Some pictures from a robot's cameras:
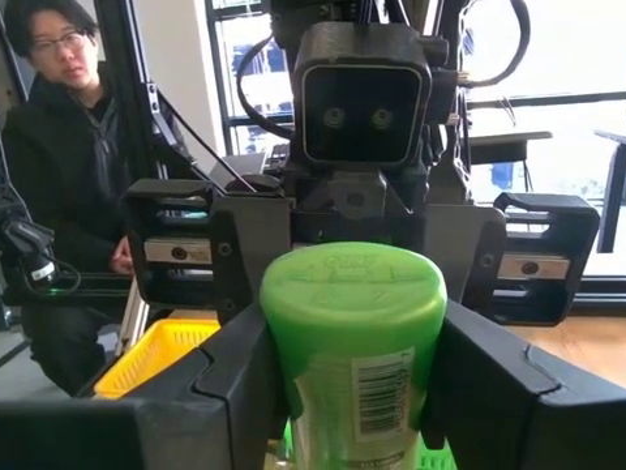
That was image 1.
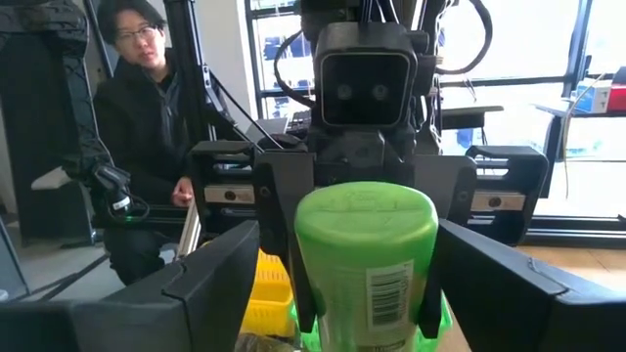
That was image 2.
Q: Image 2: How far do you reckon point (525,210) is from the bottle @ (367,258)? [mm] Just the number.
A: 131
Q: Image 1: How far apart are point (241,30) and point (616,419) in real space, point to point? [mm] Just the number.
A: 3468
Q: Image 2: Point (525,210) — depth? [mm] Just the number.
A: 165
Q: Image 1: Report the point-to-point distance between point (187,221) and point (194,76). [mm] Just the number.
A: 3270
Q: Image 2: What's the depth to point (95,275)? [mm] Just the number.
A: 1848
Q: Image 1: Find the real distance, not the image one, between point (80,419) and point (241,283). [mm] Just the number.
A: 131
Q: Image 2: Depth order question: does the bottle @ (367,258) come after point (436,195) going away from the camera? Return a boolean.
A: False
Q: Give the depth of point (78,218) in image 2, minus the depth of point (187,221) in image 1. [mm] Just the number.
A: 2013
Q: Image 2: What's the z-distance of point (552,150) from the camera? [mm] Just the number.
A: 2094
